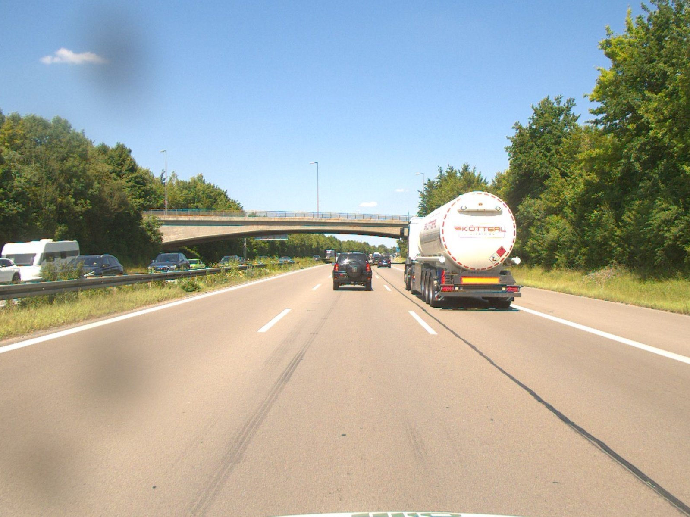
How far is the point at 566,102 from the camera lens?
54.8 metres

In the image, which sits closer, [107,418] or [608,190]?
[107,418]

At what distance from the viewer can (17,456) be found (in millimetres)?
5276

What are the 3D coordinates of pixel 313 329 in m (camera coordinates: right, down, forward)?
(-0.65, 1.41, 14.41)

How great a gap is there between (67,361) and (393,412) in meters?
5.42

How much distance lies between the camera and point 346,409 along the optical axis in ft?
22.8

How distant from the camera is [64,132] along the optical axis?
7070 centimetres

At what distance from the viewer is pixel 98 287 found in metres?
20.8

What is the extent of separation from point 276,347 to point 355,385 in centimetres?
364

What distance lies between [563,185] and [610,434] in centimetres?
4589

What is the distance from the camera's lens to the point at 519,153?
5522 centimetres

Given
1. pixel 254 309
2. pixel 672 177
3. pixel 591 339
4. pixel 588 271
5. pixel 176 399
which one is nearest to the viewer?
pixel 176 399

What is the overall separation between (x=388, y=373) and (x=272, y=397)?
204 cm

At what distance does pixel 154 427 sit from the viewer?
620cm

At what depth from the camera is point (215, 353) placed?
1102cm

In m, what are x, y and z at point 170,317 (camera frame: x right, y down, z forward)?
(-4.16, 1.35, 16.81)

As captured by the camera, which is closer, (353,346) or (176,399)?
(176,399)

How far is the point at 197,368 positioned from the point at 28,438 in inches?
149

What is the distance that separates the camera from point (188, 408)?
23.1 ft

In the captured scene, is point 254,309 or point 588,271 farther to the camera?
point 588,271

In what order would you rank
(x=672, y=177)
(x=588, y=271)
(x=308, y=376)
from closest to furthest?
1. (x=308, y=376)
2. (x=672, y=177)
3. (x=588, y=271)

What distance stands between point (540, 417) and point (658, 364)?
448 cm

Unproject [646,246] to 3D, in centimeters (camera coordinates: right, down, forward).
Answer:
(1480, -58, 3371)
